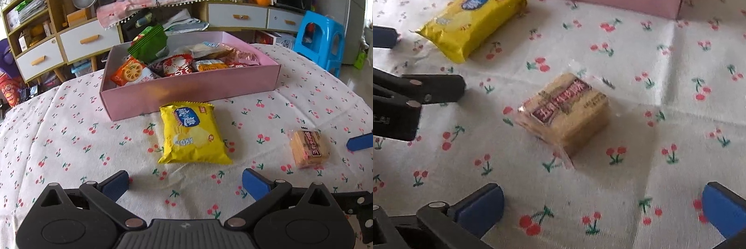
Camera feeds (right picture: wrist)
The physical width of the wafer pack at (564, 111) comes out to 3.9 cm.
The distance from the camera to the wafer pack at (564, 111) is 15.6 cm.
